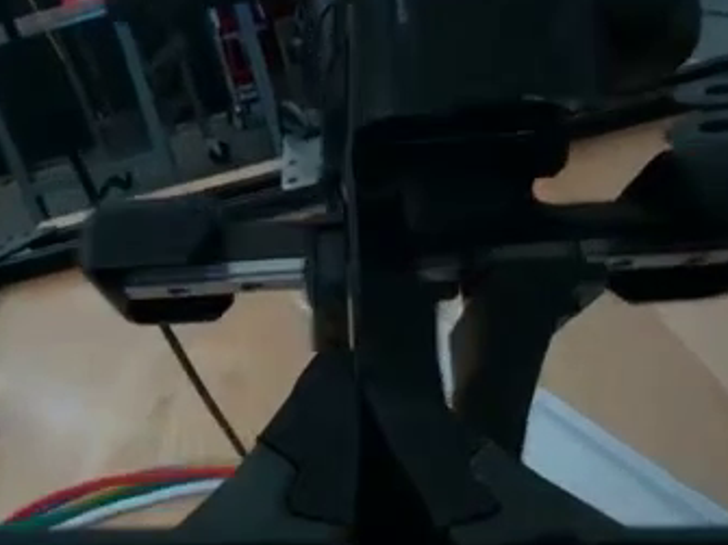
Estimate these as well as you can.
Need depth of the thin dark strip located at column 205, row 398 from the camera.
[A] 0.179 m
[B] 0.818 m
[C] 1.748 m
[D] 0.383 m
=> [D]
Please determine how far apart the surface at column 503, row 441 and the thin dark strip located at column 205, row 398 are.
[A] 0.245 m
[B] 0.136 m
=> [A]
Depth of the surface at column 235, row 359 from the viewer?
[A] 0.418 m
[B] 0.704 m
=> [A]
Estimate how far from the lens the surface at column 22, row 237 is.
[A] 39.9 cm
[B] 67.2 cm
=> [B]
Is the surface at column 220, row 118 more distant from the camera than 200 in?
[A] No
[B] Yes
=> [A]
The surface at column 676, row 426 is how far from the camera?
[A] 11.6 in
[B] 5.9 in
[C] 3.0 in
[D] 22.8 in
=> [A]
